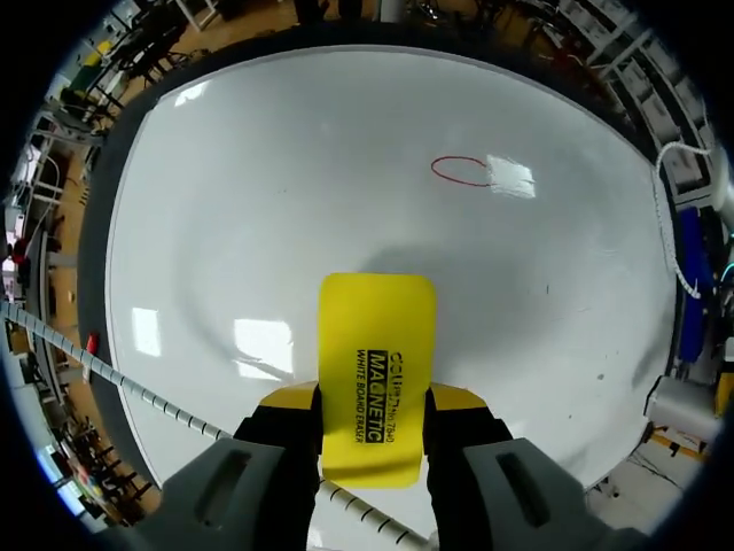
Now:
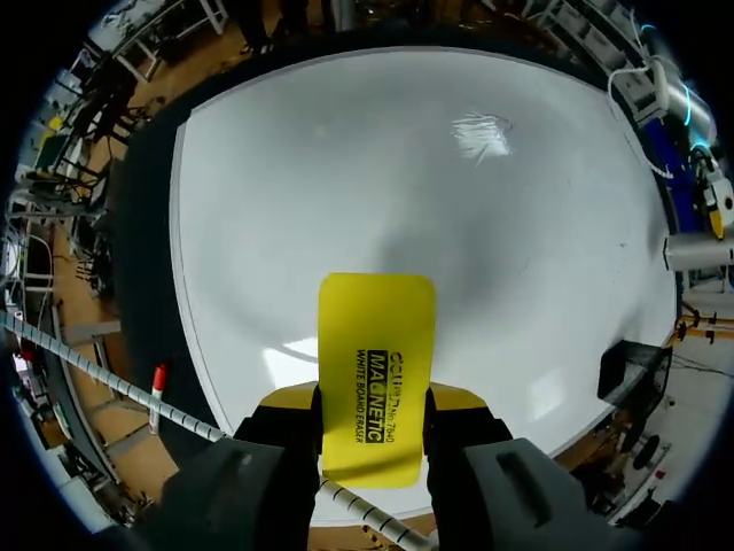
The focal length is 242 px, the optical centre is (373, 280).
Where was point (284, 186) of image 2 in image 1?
[180, 216]
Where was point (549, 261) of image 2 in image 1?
hidden
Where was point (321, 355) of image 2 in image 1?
moved
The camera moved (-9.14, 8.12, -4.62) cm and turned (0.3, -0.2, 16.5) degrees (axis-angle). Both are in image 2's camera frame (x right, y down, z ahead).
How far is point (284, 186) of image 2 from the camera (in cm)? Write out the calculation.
Same point in image 1: (180, 216)
Lens distortion: too large to triangulate
Estimated depth ~ 19.9 cm
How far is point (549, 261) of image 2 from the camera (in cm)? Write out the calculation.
Same point in image 1: hidden, so can't triangulate
Estimated depth ~ 19.8 cm
